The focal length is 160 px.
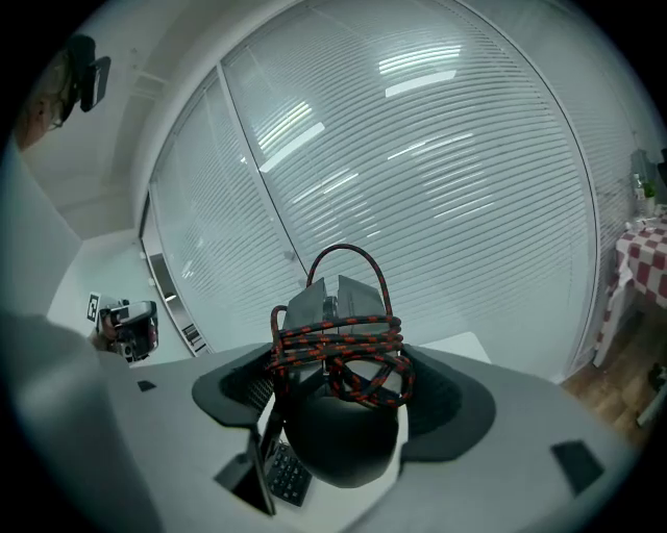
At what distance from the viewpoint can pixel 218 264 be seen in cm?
67.2

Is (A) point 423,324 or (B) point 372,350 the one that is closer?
(B) point 372,350

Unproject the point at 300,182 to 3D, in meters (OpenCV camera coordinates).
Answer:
(-0.109, -0.266, 0.460)

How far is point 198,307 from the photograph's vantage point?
86.9 centimetres

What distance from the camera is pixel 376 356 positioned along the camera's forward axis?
0.086 meters

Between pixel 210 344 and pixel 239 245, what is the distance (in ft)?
3.132

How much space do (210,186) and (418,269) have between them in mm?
933

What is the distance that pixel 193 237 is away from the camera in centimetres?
71.0

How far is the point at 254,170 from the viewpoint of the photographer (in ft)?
1.598

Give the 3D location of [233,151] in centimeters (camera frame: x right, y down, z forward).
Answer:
(-42.2, -48.0, 50.2)

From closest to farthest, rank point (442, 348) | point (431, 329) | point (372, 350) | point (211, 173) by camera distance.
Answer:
point (372, 350)
point (442, 348)
point (431, 329)
point (211, 173)

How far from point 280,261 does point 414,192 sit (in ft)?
1.586

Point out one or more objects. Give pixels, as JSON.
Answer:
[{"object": "red-and-black braided cable", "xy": [343, 350]}, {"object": "black mouse", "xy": [339, 442]}, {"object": "keyboard", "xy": [283, 474]}]

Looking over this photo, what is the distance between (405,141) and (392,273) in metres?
0.379

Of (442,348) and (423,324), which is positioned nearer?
(442,348)

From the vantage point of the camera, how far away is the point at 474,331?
14.55 inches

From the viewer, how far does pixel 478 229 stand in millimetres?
337

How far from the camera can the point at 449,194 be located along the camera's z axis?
34.3cm
